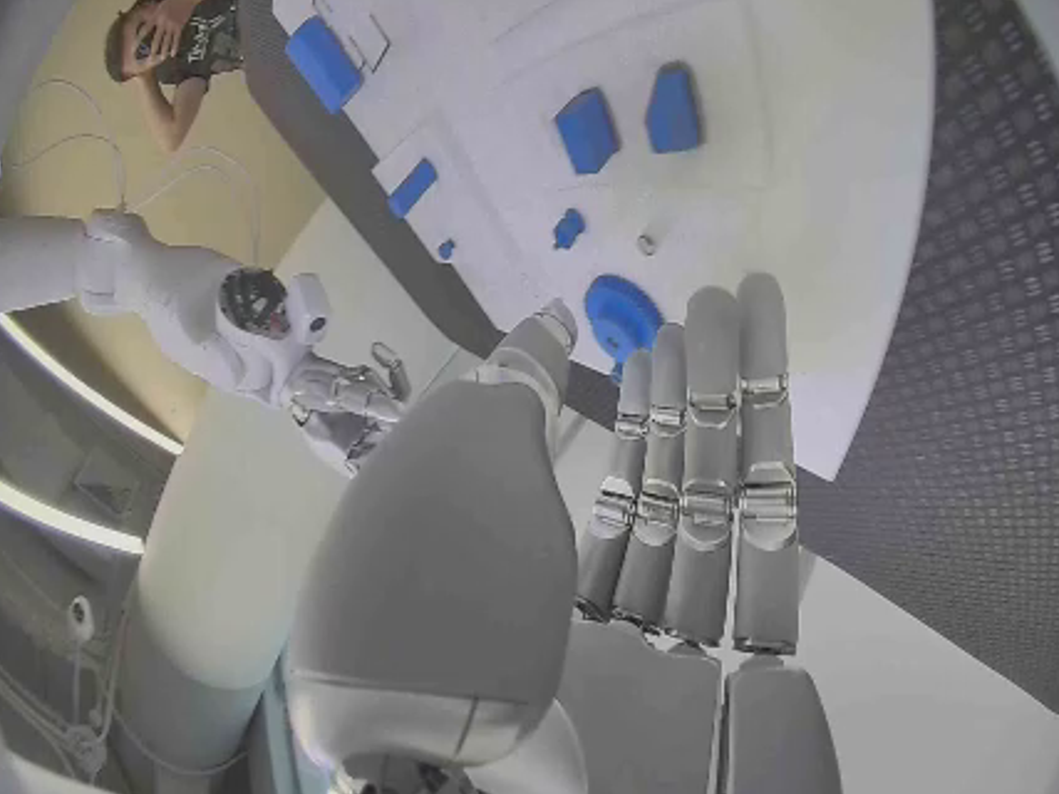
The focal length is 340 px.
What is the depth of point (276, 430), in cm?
93.0
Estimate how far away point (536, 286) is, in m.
0.25
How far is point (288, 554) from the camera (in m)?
1.02
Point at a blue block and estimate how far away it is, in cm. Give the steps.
Location: (586, 125)
Edge pixels: (576, 99), (600, 169)
Size in the image = √((600 - 576)² + (169 - 99)²) = 74 px
Actual size ≈ 2.3 cm
Depth = focal length · actual size / size in the image = 340 · 2.3 / 74 = 10.6 cm
